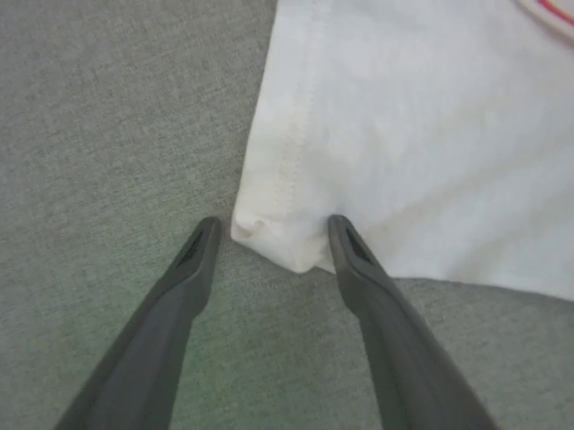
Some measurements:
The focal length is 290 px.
The depth at the spot at pixel (512, 279) is 9.9 centimetres.
The spot at pixel (533, 243) sits 9.9 centimetres from the camera.
The spot at pixel (430, 190) lies at roughly 10.1 centimetres from the camera.
The spot at pixel (62, 338) lies at roughly 9.8 centimetres from the camera.
The range from the camera to the spot at pixel (360, 20) is 9.5 centimetres.
The depth at the spot at pixel (156, 14) is 9.5 centimetres.
The z-distance from the camera to the spot at pixel (59, 353) is 9.8 centimetres.
